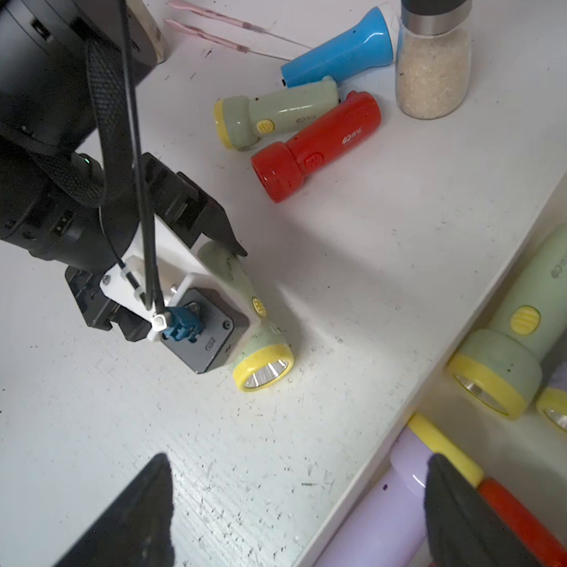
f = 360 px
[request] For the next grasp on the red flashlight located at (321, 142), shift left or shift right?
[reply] Right.
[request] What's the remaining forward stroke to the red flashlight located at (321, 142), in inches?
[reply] Approximately 10.3 in.
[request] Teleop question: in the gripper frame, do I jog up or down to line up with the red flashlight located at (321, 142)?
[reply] Up.
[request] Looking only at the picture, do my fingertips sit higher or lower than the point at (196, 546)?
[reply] Higher.
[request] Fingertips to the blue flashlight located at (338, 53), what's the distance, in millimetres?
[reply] Approximately 348 mm.
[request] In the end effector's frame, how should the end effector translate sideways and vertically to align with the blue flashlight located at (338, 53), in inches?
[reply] Right: 1.4 in; up: 4.2 in.
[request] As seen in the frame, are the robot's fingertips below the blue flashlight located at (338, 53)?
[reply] Yes.
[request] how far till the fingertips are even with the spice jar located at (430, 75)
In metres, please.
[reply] Approximately 0.262 m.
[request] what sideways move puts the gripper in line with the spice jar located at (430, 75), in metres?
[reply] Right: 0.105 m.
